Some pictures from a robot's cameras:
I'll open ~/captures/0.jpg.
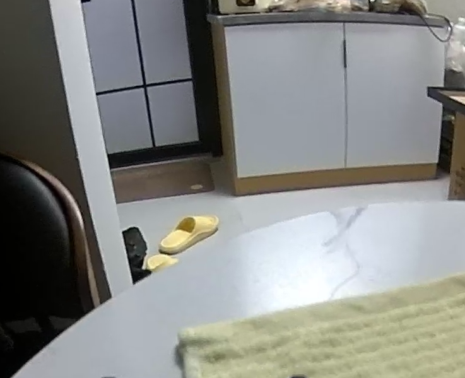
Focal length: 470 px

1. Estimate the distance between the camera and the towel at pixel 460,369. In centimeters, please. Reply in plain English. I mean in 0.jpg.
Somewhere near 18cm.
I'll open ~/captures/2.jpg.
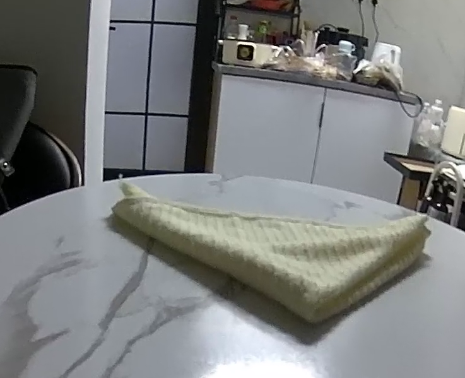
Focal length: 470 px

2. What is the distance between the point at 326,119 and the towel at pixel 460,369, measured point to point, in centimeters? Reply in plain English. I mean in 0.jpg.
Approximately 180cm.
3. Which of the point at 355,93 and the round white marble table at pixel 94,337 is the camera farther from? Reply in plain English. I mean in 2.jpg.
It's the point at 355,93.
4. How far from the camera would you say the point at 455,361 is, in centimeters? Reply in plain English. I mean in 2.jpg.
It's about 25cm away.
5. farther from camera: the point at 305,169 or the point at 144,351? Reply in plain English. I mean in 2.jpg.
The point at 305,169 is farther.
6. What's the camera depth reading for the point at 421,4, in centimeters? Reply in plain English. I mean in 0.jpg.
The camera is 175cm from the point at 421,4.
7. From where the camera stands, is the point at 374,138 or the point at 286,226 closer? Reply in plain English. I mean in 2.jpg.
That's the point at 286,226.
